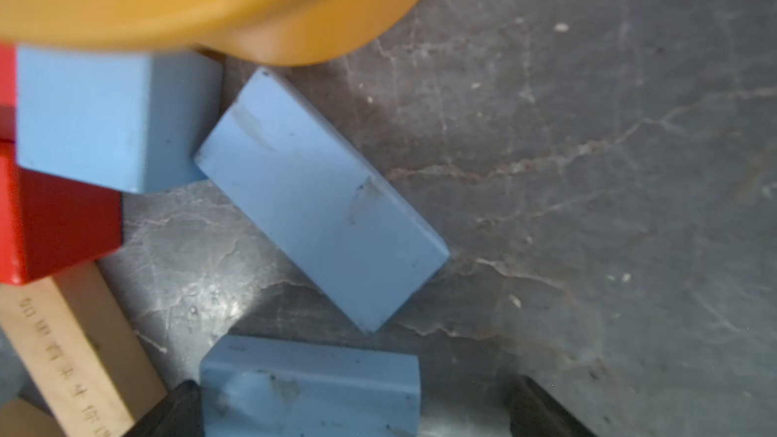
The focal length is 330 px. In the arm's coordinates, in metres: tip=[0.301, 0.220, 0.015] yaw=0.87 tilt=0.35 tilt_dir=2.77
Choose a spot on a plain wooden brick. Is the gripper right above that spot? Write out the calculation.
Plain wooden brick: pixel (65, 372)
Going straight down, the gripper lands at: (357, 394)
Error right in the image ≈ -0.085 m
Error up in the image ≈ 0.004 m
Image right, in the arm's axes = (cos(yaw), sin(yaw)) = (cos(0.87), sin(0.87)) = (0.645, 0.764)
Image up, in the arm's axes = (-sin(yaw), cos(yaw)) = (-0.764, 0.645)
Move = error right × image right + error up × image up = -0.085 × (0.645, 0.764) + 0.004 × (-0.764, 0.645) = (-0.058, -0.062) m
Target = tip + move = (0.301, 0.220) + (-0.058, -0.062) = (0.243, 0.158) m
Distance to move = √((-0.058)² + (-0.062)²) = 0.085 m
Lined up (within 0.02 m)? 0.085 ≥ 0.02, so no
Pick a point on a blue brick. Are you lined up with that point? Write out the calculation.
Blue brick: pixel (310, 418)
Going straight down, the gripper lands at: (357, 394)
Error right in the image ≈ -0.012 m
Error up in the image ≈ -0.002 m
Image right, in the arm's axes = (cos(yaw), sin(yaw)) = (cos(0.87), sin(0.87)) = (0.645, 0.764)
Image up, in the arm's axes = (-sin(yaw), cos(yaw)) = (-0.764, 0.645)
Move = error right × image right + error up × image up = -0.012 × (0.645, 0.764) + (-0.002) × (-0.764, 0.645) = (-0.006, -0.010) m
Target = tip + move = (0.301, 0.220) + (-0.006, -0.010) = (0.295, 0.210) m
Distance to move = √((-0.006)² + (-0.010)²) = 0.012 m
Lined up (within 0.02 m)? 0.012 < 0.02, so yes
